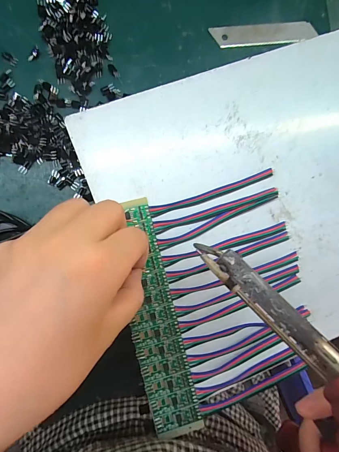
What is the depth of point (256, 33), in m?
0.258
